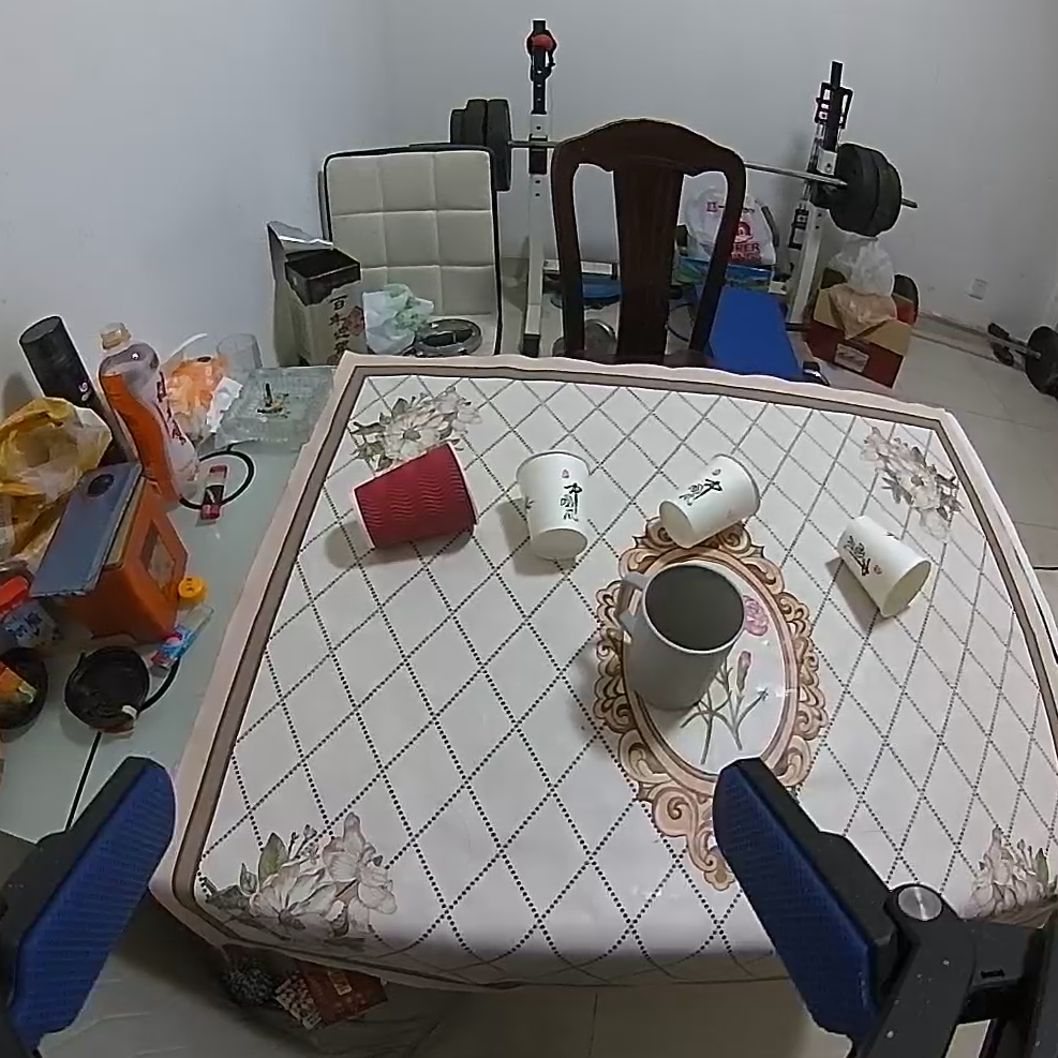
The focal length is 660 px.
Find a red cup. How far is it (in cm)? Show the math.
Location: (419, 497)
Endpoints: (362, 519), (465, 483)
Apparent span = √((465 - 362)² + (519 - 483)²) = 109 px
Real span ≈ 10.3 cm
Distance from the camera = focal length × real span / apparent span = 660 × 10.3 / 109 = 62.4 cm
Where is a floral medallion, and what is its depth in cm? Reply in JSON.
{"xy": [764, 705], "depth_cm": 51.5}
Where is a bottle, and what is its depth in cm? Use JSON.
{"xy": [133, 382], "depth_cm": 60.5}
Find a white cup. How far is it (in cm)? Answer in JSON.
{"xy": [890, 570], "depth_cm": 52.3}
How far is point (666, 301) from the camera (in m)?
1.313
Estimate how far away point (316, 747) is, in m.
0.531
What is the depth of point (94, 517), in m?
0.546
